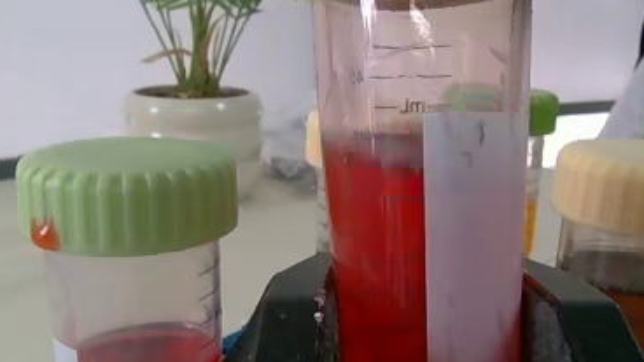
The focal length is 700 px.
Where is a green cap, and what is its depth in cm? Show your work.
Position in the image: (126, 196)
Endpoints: (18, 197), (235, 197)
Apparent span = 235 - 18 = 217 px
Actual span: about 3.4 cm
Distance from the camera = focal length * actual span / apparent span = 700 * 3.4 / 217 = 11.0 cm
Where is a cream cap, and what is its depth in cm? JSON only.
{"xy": [627, 187], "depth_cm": 14.4}
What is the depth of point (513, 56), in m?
0.077
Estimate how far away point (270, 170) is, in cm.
55.2
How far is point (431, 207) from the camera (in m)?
0.075
